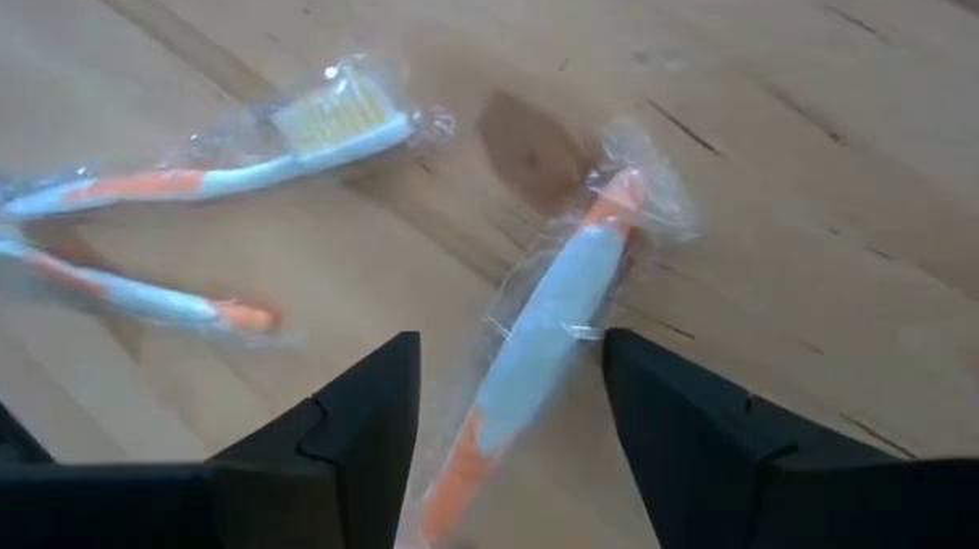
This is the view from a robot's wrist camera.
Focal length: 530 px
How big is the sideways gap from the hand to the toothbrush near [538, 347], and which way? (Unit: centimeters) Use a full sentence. Seen from the wrist camera, the toothbrush near [538, 347] is offset from the fingertips by 0.4 centimetres to the right.
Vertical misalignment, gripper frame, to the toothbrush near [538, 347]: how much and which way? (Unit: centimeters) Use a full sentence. In the wrist view, the vertical jog that puts the tool tip in line with the toothbrush near [538, 347] is 0.2 centimetres down.
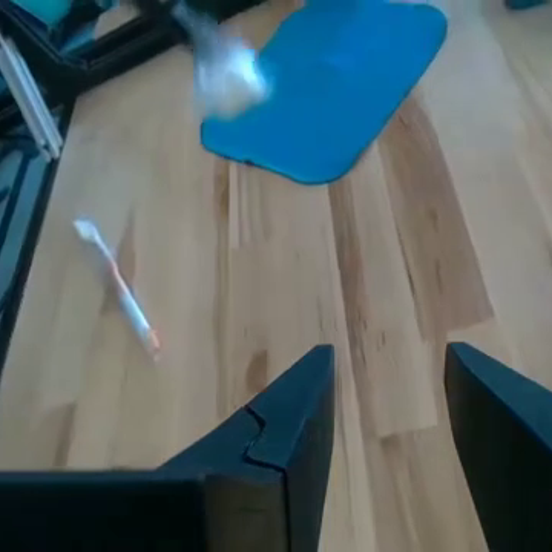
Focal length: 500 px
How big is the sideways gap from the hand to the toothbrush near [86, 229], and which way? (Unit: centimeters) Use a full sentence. Seen from the wrist camera, the toothbrush near [86, 229] is offset from the fingertips by 25.9 centimetres to the left.
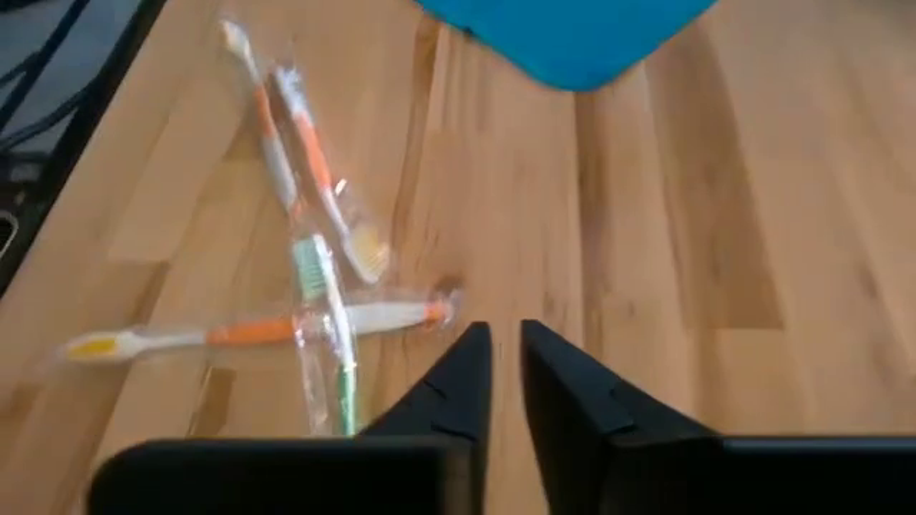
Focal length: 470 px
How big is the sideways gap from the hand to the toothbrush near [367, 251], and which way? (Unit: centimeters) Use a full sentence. Seen from the wrist camera, the toothbrush near [367, 251] is offset from the fingertips by 6.3 centimetres to the left.
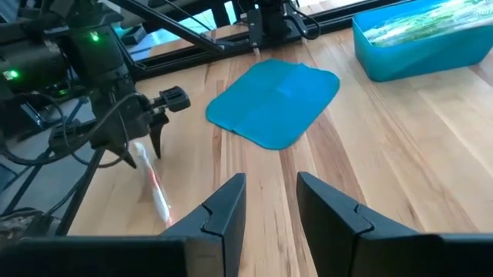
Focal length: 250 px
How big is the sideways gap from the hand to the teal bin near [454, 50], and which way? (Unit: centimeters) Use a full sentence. Seen from the wrist camera, the teal bin near [454, 50] is offset from the fingertips by 28.7 centimetres to the right.
